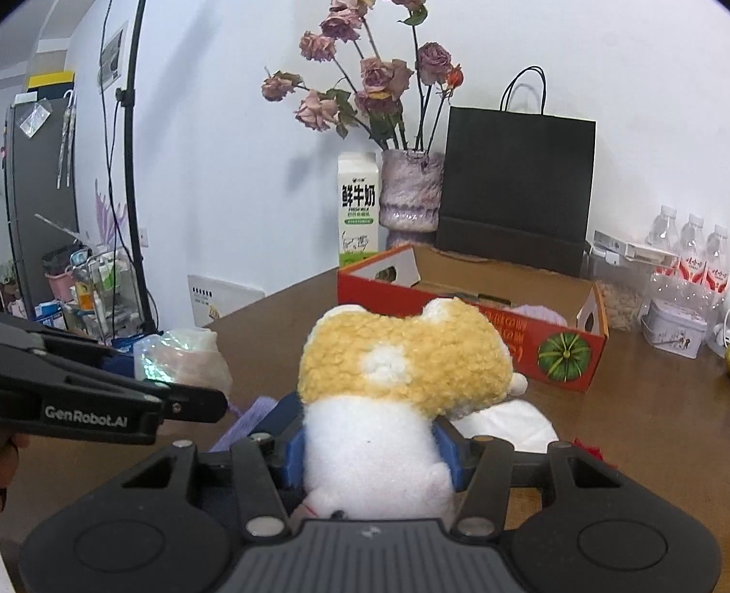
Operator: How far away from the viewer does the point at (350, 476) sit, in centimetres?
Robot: 9.3 centimetres
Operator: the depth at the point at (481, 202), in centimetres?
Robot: 54.9 centimetres
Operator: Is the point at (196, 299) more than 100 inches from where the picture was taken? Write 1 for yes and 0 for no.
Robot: 0
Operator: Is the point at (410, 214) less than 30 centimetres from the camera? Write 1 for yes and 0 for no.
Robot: 0
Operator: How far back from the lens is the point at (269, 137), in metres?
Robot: 0.861 metres
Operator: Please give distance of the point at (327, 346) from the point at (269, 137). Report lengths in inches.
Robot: 34.9 inches
